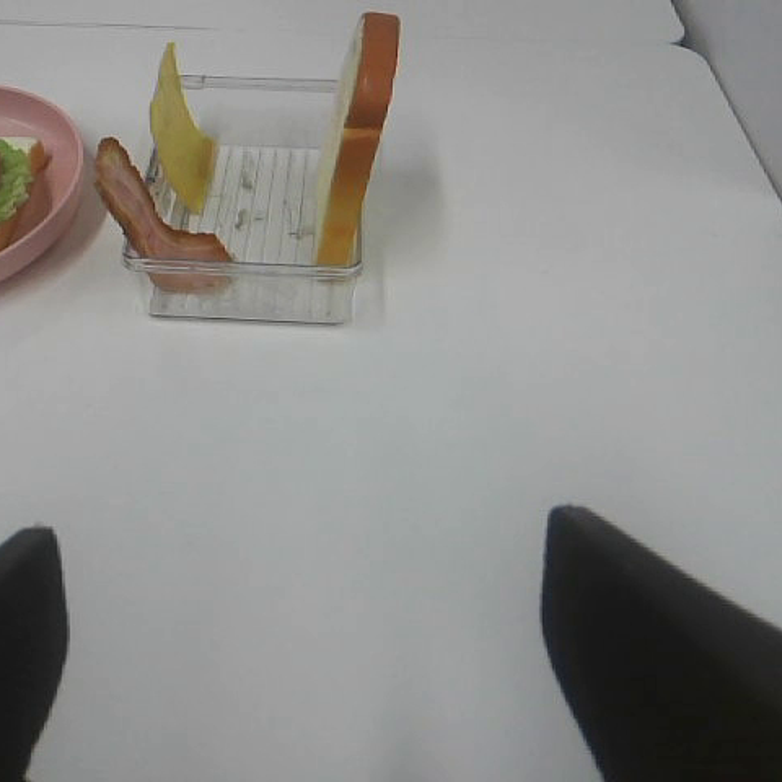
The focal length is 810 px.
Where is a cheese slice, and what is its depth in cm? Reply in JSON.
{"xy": [178, 121], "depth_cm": 52.8}
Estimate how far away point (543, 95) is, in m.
0.62
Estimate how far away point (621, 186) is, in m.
0.55
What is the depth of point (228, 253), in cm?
51.2
